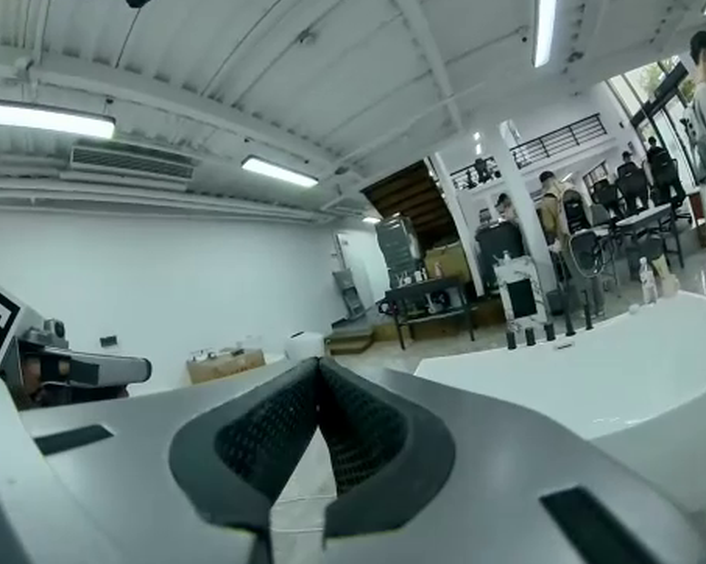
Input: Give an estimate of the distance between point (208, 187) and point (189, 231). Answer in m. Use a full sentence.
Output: As the crow flies, point (208, 187) to point (189, 231) is 0.68 meters.
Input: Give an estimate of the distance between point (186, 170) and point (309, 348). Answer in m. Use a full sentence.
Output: As the crow flies, point (186, 170) to point (309, 348) is 2.83 meters.
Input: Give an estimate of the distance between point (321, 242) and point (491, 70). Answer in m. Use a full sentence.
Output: As the crow flies, point (321, 242) to point (491, 70) is 4.16 meters.
